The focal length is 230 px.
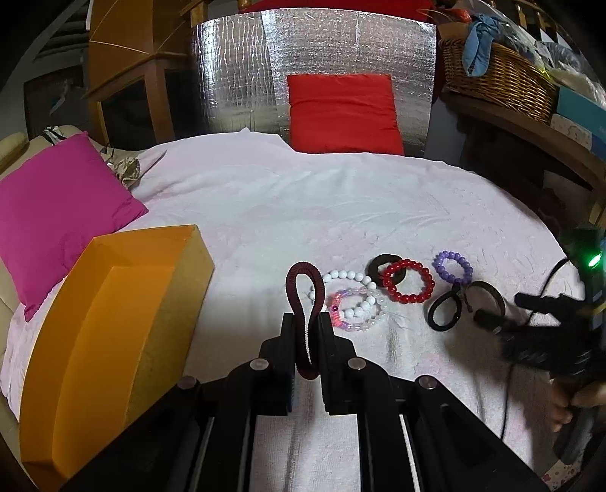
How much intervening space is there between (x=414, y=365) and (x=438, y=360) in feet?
0.082

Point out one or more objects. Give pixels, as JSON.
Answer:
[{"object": "dark red band", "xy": [305, 303]}]

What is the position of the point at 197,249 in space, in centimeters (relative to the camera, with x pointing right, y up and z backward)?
(-10.7, 1.1, -22.1)

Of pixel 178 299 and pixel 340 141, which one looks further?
pixel 340 141

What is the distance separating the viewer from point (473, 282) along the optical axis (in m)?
0.235

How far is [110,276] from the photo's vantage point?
263 millimetres

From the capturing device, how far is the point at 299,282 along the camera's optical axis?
0.841 feet

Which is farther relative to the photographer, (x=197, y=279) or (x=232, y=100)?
(x=232, y=100)

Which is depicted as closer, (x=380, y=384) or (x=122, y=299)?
(x=380, y=384)

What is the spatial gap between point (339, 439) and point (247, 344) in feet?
0.387

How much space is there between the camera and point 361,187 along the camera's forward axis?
16.52 inches

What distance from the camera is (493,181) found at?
0.740m

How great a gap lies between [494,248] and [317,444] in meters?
0.371

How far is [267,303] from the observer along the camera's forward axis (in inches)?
9.33

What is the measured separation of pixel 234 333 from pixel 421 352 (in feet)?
0.583

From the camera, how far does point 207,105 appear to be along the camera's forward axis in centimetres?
79.6

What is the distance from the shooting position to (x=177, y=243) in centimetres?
24.1

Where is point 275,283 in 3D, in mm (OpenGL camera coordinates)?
(-30, -26, -257)
